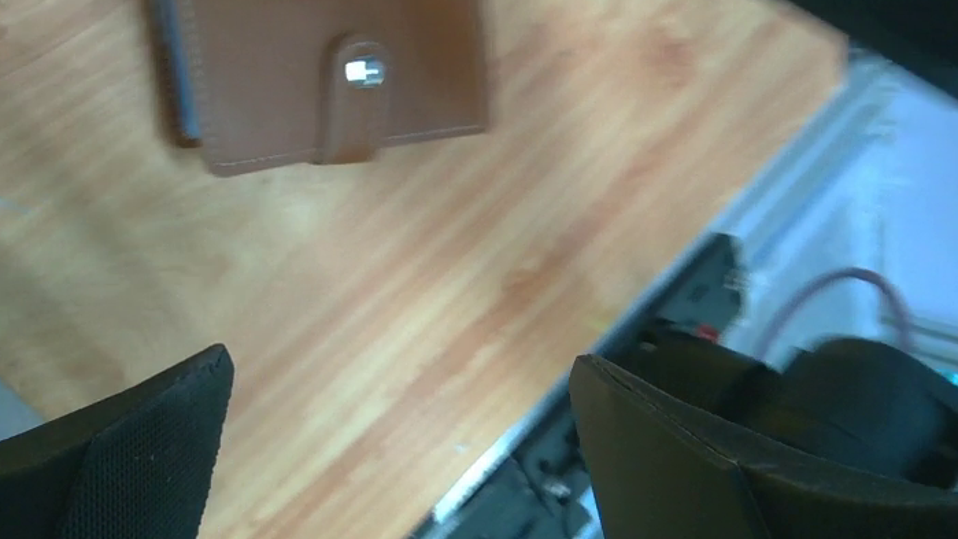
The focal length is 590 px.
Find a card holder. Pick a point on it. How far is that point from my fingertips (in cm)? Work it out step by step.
Where the fingertips would meet: pixel (401, 364), depth ≈ 14.9 cm
Card holder: pixel (322, 51), depth ≈ 17.9 cm
Ahead = object depth − fingertip depth = 17.9 − 14.9 = 3.0 cm
Right of the fingertips ≈ -2.4 cm
Down from the fingertips ≈ -9.1 cm
Distance = √(ahead² + right² + down²) = √(3.0² + (-2.4)² + (-9.1)²) = 9.9 cm
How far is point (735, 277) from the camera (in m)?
0.389
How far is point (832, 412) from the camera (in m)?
0.247
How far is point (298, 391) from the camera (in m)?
0.237
